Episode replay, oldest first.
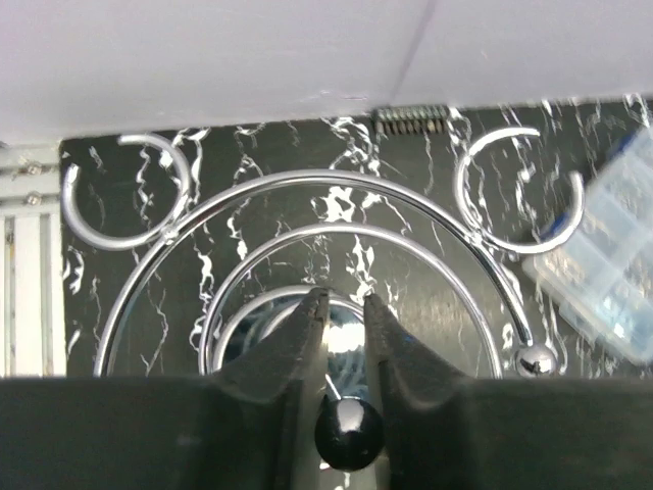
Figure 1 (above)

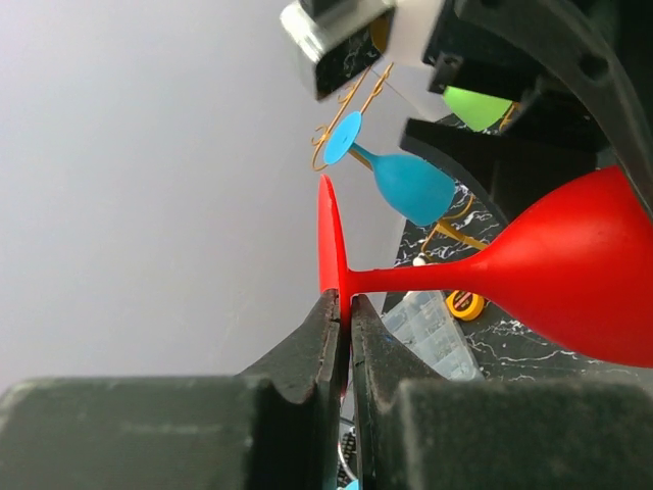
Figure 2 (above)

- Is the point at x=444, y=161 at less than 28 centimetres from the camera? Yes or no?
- Yes.
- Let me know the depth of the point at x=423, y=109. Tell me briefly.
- Somewhere near 104.9 centimetres.
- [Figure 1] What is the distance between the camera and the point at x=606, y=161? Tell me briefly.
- 44.6 centimetres.
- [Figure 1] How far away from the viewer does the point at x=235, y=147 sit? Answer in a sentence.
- The depth is 41.9 centimetres.
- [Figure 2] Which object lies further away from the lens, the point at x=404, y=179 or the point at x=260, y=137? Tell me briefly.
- The point at x=260, y=137, I'd say.
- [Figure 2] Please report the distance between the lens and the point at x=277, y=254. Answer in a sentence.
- It's 77.8 centimetres away.
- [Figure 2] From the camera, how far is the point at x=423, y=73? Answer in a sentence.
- The point at x=423, y=73 sits about 95.1 centimetres away.
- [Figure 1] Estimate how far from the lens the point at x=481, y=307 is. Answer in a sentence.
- It's 40.4 centimetres away.
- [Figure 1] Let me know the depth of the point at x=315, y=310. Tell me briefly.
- 12.1 centimetres from the camera.
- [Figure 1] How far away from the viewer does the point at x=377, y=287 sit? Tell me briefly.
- About 40.2 centimetres from the camera.
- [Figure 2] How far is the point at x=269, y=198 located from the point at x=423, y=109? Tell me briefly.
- 48.9 centimetres or so.
